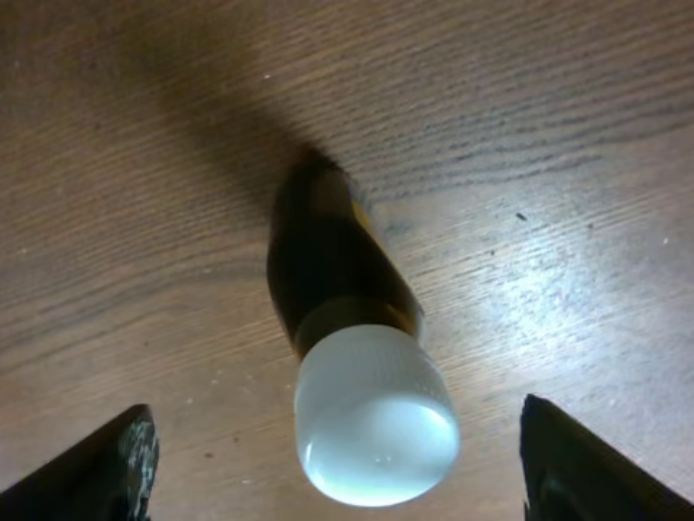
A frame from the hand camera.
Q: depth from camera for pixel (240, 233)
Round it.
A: I'd estimate 18 cm.
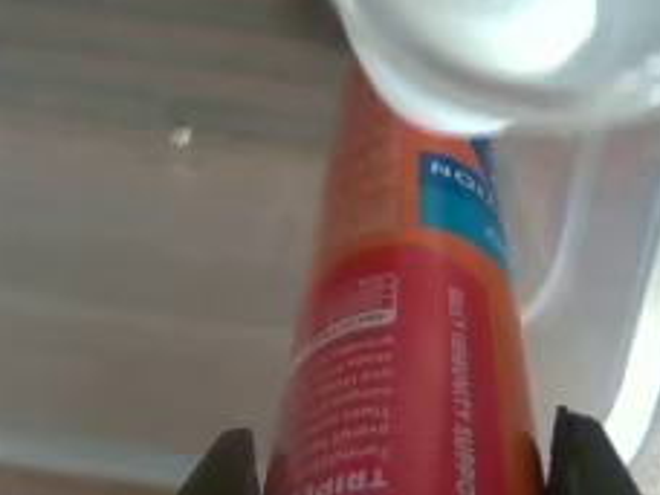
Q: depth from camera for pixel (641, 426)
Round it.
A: I'd estimate 24 cm.
